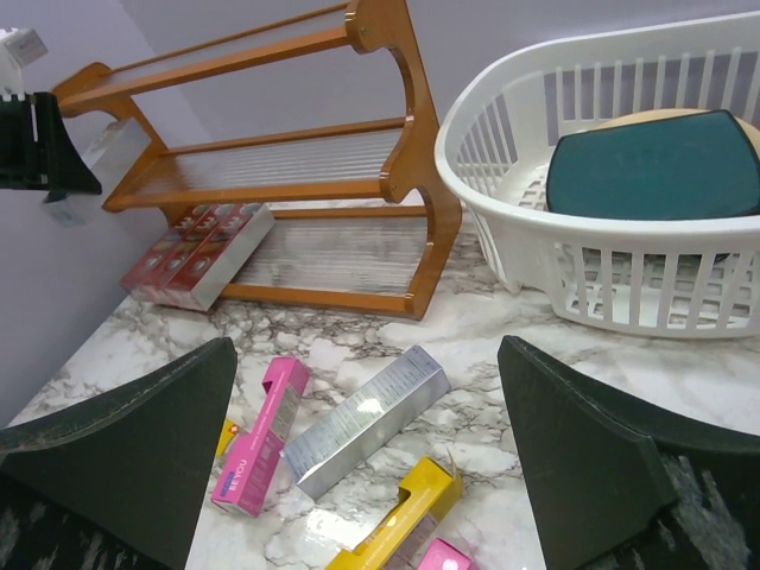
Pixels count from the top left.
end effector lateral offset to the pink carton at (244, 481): Left 122 mm.
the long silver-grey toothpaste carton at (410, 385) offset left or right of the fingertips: Right 33 mm.
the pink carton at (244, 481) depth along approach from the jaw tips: 59 mm.
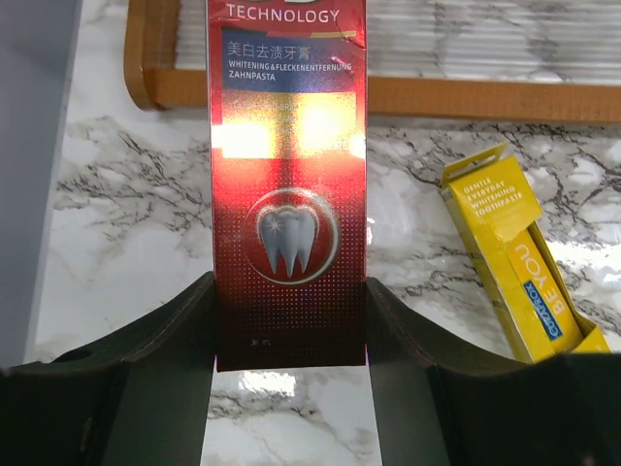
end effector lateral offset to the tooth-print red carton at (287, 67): Left 2 mm.
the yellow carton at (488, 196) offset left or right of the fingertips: Right 96 mm.
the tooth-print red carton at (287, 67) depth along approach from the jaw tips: 45 mm.
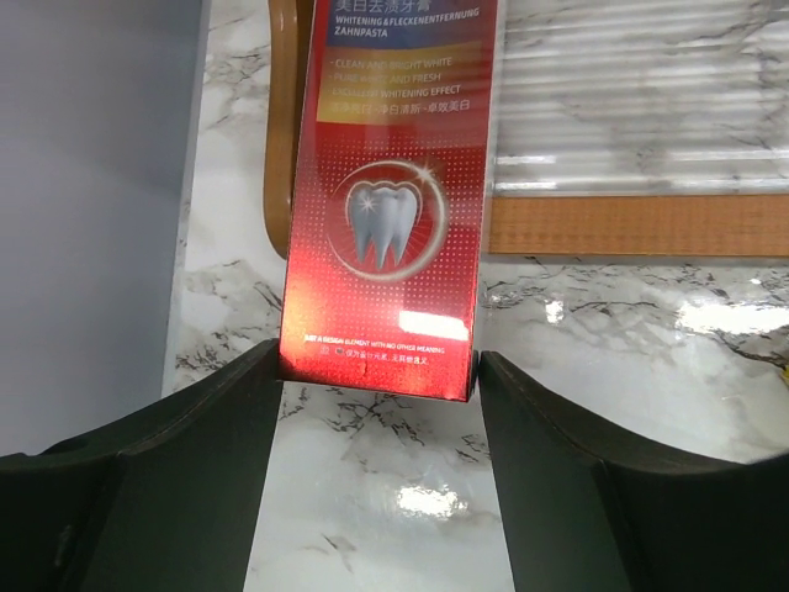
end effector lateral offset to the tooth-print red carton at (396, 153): Right 6 mm.
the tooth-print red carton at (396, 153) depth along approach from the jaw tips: 37 mm.
